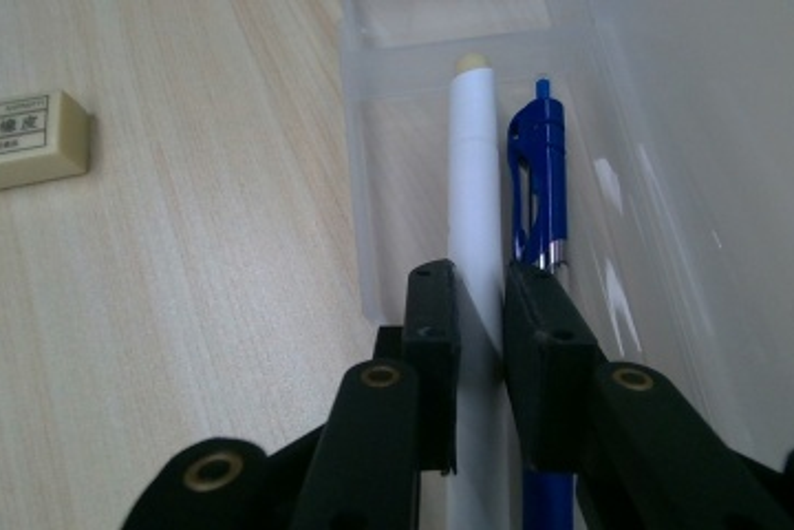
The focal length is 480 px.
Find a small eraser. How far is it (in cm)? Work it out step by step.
Position in the image: (25, 133)
Endpoints: (17, 97), (31, 182)
Size in the image = √((31 − 17)² + (182 − 97)²) = 86 px
Real size ≈ 2.4 cm
Distance from the camera = focal length × real size / size in the image = 480 × 2.4 / 86 = 13.4 cm
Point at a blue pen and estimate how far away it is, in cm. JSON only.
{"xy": [534, 126], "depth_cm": 13.5}
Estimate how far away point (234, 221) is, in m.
0.14
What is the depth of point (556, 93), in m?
0.15
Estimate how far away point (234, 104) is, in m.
0.15
